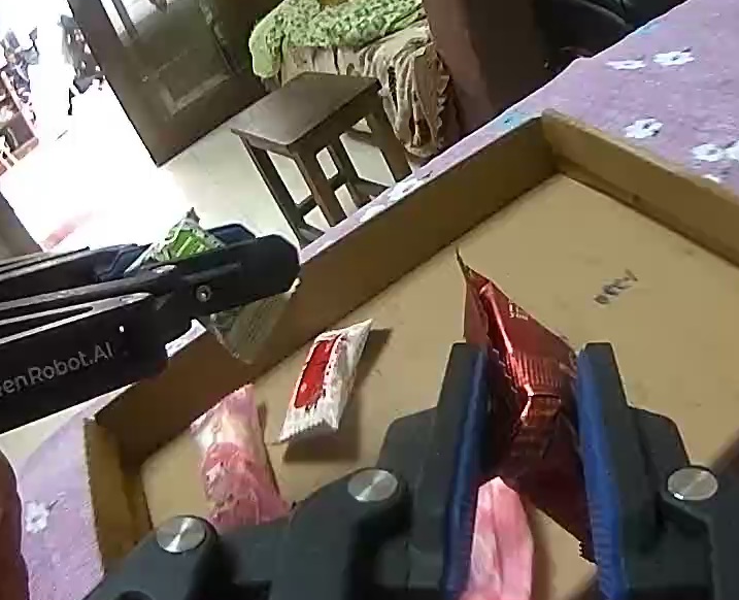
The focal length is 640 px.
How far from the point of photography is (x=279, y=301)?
215mm

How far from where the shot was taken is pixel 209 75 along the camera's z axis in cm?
297.6

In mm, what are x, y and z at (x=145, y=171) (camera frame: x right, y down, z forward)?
(-1141, -585, 2996)

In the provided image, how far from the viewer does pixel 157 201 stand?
8.788ft

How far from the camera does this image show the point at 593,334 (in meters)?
0.25

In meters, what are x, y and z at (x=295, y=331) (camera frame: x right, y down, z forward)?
(-0.039, 0.017, 0.329)

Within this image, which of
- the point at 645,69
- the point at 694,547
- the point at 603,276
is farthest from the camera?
the point at 645,69

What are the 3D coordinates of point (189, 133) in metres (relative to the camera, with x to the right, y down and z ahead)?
(-0.934, -0.786, 3.027)

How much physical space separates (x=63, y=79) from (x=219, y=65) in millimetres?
1797

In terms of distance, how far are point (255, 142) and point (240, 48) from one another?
5.920 ft

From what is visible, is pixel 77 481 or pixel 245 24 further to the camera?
pixel 245 24

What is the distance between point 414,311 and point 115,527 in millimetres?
179

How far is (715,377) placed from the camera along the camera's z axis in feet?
0.70

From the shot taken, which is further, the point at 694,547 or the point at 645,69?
the point at 645,69

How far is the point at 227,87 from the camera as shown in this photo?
118.94 inches

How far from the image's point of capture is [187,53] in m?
2.88

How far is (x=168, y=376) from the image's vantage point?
1.027ft

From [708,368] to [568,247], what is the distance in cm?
10.1

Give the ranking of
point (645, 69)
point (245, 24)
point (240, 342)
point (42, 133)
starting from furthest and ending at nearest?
point (42, 133) > point (245, 24) > point (645, 69) > point (240, 342)

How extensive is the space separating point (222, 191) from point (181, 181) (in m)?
0.38

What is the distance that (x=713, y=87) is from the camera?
0.33m

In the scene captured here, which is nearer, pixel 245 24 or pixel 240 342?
pixel 240 342

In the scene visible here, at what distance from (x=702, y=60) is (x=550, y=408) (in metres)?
0.36
